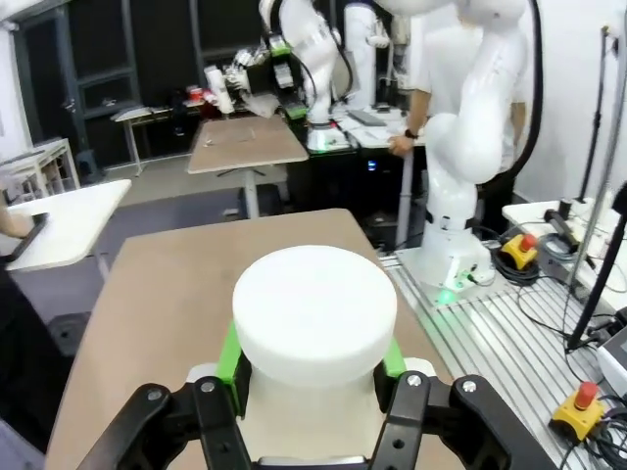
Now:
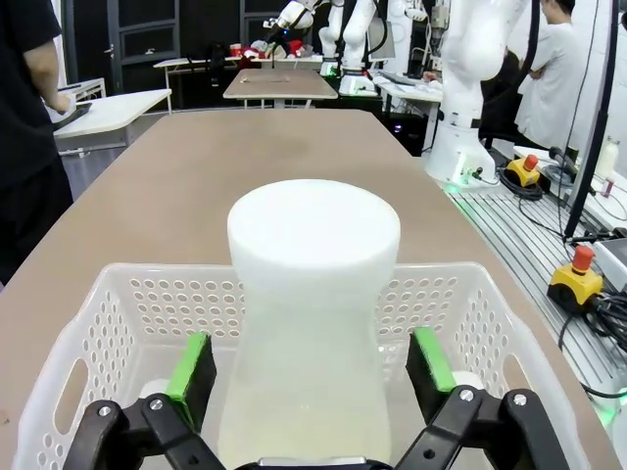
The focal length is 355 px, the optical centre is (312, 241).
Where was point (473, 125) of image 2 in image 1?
[467, 226]
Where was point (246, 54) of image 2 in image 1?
[207, 99]
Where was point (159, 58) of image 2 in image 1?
[121, 108]
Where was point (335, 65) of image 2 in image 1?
[299, 111]
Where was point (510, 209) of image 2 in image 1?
[509, 307]
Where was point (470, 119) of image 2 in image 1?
[464, 221]
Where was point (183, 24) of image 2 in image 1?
[141, 72]
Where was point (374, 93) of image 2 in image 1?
[345, 145]
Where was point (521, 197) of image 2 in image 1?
[519, 284]
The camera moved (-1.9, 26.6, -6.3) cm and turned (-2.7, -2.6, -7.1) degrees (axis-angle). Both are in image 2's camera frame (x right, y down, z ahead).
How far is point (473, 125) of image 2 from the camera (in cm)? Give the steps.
Same point in image 1: (467, 226)
Lens distortion: too large to triangulate
Estimated depth ≈ 79.7 cm
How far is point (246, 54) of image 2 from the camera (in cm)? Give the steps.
Same point in image 1: (207, 99)
Lens distortion: too large to triangulate
Estimated depth ≈ 357.4 cm
